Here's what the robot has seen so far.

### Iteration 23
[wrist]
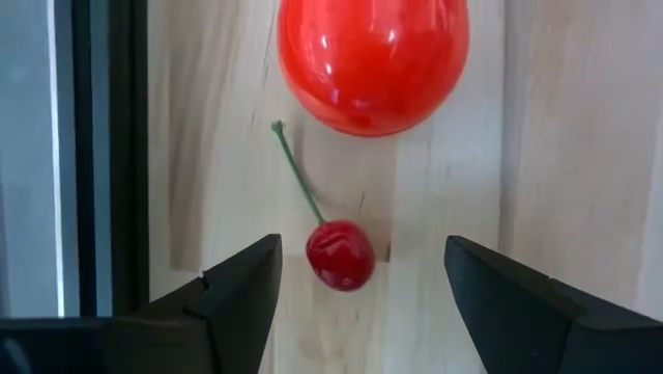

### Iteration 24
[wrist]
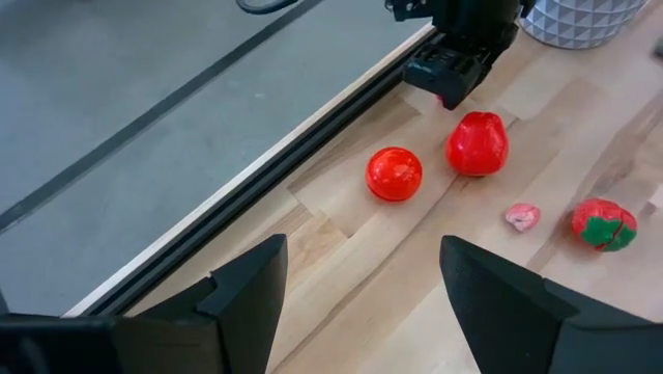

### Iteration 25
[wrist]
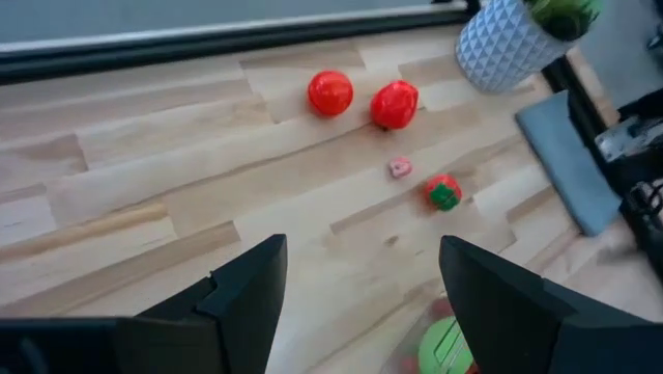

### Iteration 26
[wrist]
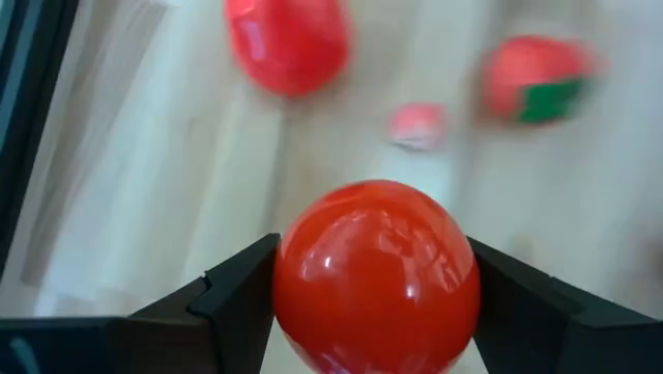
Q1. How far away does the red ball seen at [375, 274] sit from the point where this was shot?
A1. Approximately 0.07 meters

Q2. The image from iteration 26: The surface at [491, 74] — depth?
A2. Approximately 0.17 meters

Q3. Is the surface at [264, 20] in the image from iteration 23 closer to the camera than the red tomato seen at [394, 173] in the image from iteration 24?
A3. Yes

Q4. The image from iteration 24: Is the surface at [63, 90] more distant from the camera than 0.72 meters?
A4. Yes

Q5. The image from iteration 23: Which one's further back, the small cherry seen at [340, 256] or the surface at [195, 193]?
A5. The surface at [195, 193]

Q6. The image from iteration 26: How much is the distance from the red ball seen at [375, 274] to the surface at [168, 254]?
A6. Approximately 0.15 meters

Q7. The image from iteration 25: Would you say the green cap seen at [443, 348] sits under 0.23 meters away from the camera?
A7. No

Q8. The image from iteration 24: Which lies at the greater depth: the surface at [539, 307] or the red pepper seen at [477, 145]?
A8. The red pepper seen at [477, 145]

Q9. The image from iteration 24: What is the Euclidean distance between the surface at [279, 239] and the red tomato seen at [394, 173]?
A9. Approximately 0.23 meters

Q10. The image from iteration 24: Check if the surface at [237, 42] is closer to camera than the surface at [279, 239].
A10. No

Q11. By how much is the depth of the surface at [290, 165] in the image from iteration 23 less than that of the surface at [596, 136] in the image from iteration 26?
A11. 0.06 meters

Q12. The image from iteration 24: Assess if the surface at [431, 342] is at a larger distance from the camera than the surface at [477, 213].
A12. No

